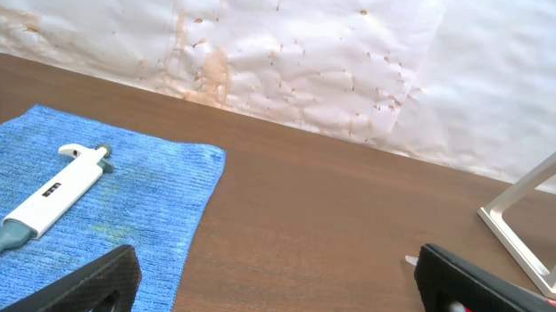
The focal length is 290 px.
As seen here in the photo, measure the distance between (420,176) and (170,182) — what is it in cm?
47.2

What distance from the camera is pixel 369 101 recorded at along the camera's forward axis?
0.603 meters

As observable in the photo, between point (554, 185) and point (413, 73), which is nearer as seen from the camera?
point (413, 73)

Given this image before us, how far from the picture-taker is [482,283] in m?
0.068

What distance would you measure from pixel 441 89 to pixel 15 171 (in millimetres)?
703

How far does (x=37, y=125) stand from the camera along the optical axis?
0.392 metres

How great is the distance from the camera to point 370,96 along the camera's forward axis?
1.967 ft

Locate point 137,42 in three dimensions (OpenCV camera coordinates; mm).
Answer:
(-276, -225, 559)

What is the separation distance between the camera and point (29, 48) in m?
0.569

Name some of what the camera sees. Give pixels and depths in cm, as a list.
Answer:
- pipette (53, 195): 27.3 cm
- creased white sheet (348, 66): 57.4 cm
- stand (514, 245): 43.6 cm

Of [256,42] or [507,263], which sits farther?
[256,42]

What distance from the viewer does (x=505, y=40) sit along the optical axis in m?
0.555

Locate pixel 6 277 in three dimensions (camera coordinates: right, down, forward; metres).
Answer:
(-0.215, 0.097, 0.222)

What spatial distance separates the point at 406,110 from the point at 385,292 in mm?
415

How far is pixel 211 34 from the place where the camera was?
552mm

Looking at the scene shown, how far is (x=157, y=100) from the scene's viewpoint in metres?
0.565

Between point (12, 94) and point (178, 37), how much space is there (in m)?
0.288

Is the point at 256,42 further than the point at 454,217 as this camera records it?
Yes
